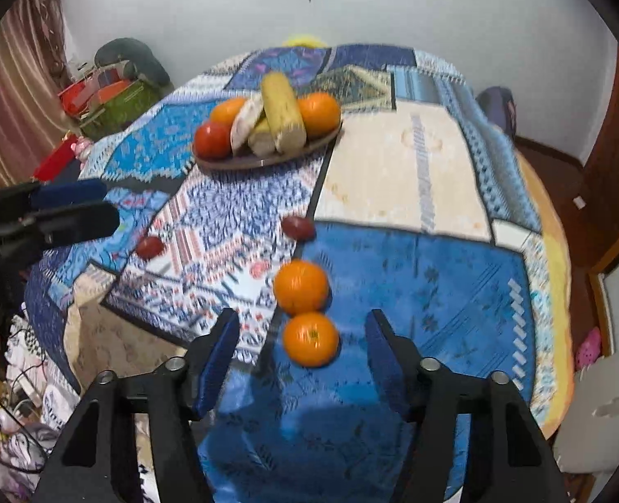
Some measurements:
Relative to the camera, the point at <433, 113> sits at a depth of 31.6 cm.
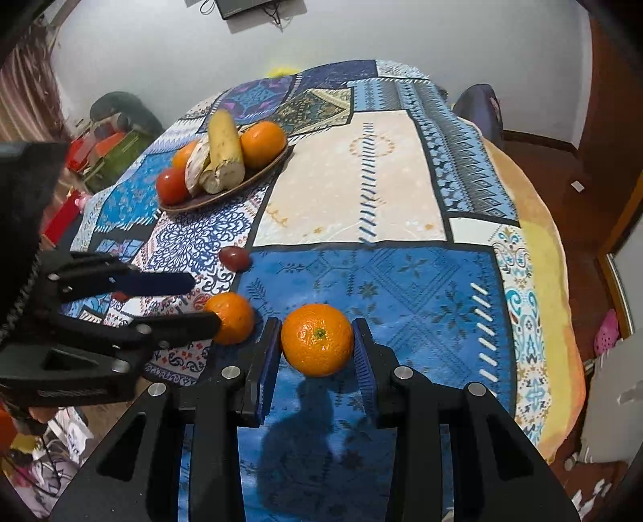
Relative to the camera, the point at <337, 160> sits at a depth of 26.0 cm.
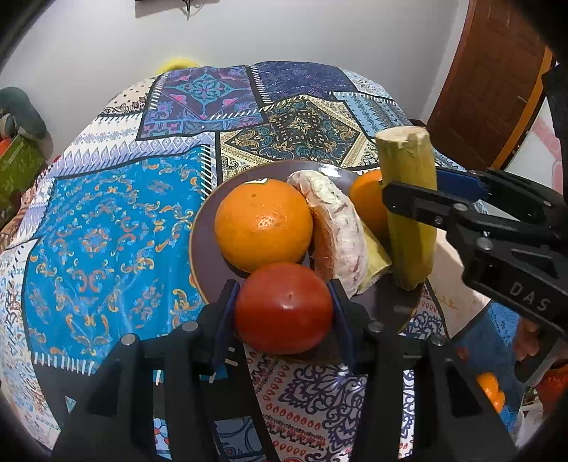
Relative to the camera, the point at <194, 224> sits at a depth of 16.4 cm.
